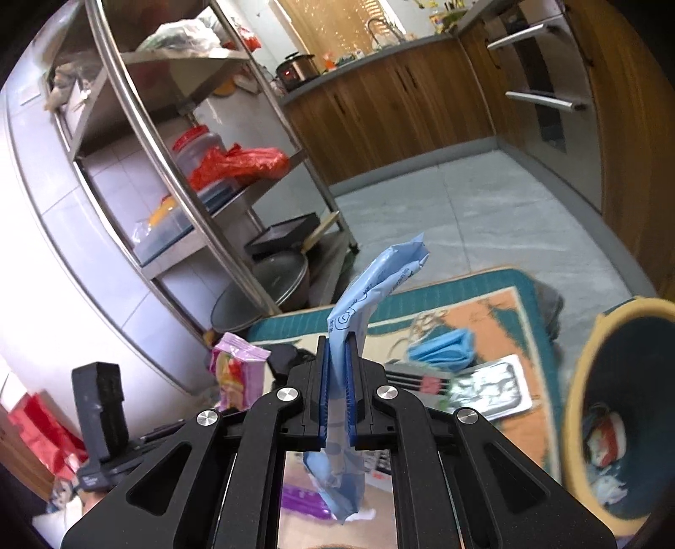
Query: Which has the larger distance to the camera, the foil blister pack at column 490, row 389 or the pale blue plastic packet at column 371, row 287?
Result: the foil blister pack
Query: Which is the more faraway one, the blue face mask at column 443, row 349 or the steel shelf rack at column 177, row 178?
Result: the steel shelf rack
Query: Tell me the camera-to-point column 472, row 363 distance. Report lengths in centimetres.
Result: 25.5 centimeters
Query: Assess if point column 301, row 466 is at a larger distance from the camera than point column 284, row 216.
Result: no
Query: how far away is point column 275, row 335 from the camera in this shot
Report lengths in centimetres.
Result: 46.6 centimeters
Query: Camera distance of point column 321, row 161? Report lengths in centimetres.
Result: 157.8 centimeters
